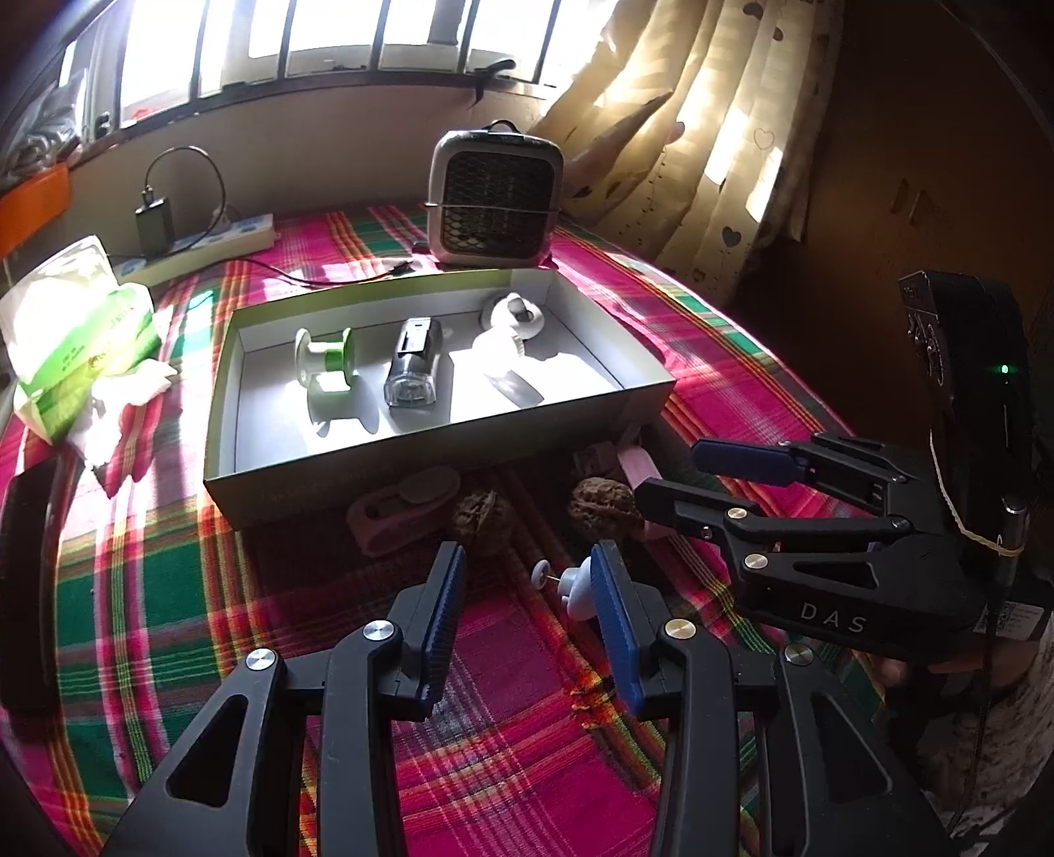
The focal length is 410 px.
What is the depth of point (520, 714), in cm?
12.4
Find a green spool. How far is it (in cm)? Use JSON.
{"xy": [327, 363], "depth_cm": 19.8}
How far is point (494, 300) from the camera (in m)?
0.28
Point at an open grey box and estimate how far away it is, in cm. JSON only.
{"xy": [429, 455], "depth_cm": 16.8}
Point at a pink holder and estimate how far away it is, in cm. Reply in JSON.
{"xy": [402, 508], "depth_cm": 15.2}
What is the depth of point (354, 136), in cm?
42.4
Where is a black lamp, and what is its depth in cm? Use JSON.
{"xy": [409, 363], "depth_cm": 20.6}
